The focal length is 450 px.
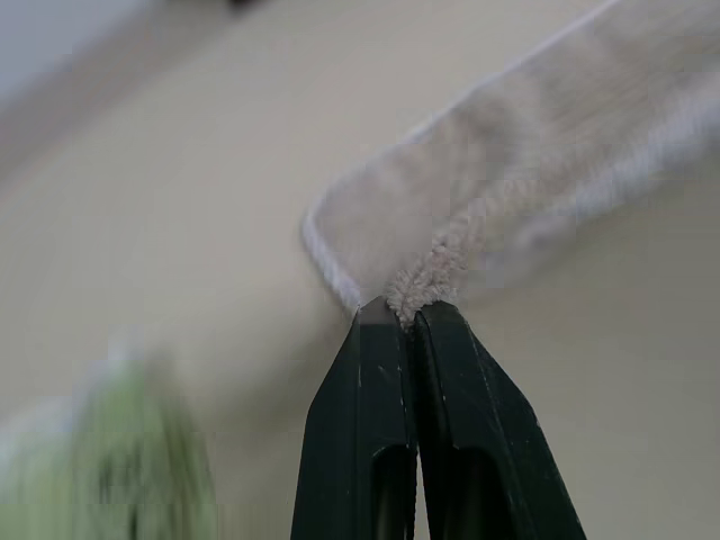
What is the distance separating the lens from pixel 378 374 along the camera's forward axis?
6.8 centimetres

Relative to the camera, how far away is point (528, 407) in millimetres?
64

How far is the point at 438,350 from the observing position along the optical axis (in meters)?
0.072

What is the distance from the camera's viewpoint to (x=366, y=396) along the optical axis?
0.213 feet

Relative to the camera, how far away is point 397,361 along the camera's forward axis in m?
0.070

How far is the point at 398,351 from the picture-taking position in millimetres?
72

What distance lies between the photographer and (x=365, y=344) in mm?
74

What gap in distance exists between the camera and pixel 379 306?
8.7 cm

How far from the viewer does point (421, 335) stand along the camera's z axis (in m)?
0.076

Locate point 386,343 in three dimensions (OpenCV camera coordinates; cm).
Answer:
(0.4, 1.2, 7.4)
